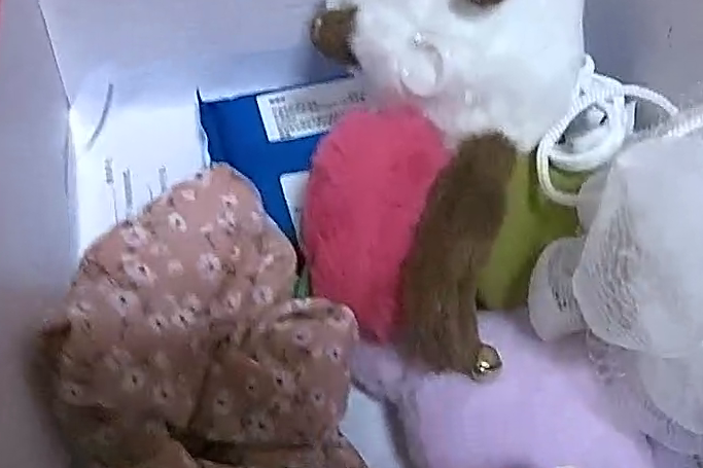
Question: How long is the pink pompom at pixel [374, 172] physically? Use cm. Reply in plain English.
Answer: The longest visible dimension of the pink pompom at pixel [374, 172] is 5.3 centimeters.

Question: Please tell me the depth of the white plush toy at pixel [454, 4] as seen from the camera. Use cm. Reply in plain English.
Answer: The distance between the camera and the white plush toy at pixel [454, 4] comes out to 17.9 centimeters.

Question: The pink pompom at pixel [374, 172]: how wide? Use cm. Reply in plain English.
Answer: Measured across, the pink pompom at pixel [374, 172] comes to 3.0 centimeters.

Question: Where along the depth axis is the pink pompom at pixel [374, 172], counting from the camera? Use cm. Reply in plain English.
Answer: The pink pompom at pixel [374, 172] is at a depth of 19.1 centimeters.

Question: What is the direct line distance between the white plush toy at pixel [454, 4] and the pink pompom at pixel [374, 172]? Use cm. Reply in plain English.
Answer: The distance separating the white plush toy at pixel [454, 4] and the pink pompom at pixel [374, 172] is roughly 4.7 centimeters.

